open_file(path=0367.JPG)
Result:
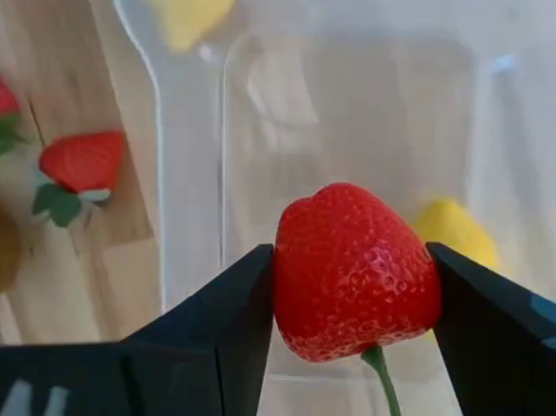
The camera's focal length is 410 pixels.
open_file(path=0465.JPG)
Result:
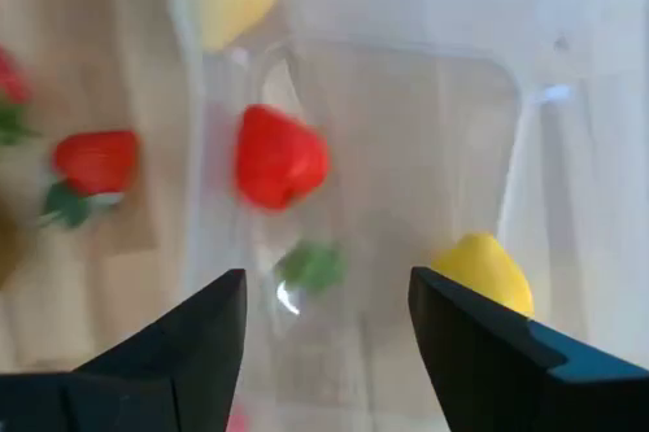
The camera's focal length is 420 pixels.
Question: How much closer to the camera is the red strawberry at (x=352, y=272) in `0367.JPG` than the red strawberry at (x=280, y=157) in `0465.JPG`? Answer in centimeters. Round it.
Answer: 7 cm.

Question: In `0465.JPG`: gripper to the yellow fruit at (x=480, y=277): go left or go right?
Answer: Right.

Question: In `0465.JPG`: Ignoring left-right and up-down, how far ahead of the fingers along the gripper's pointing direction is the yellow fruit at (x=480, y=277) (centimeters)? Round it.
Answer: 4 cm.

